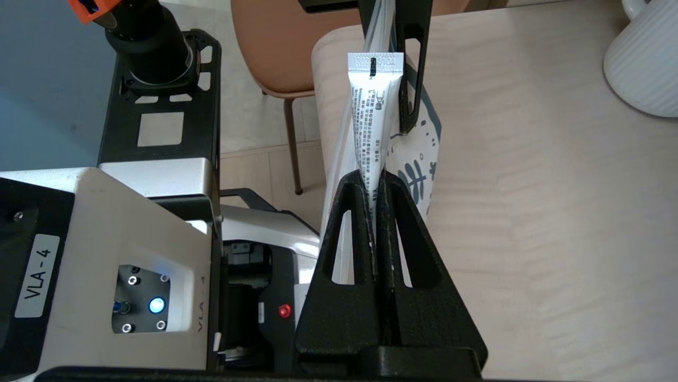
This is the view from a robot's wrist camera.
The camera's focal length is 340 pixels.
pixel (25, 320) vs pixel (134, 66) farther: pixel (134, 66)
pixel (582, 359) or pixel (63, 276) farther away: pixel (582, 359)
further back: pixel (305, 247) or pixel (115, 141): pixel (305, 247)
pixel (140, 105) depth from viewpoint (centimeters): 48.9
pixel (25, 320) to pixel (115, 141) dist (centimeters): 36.8
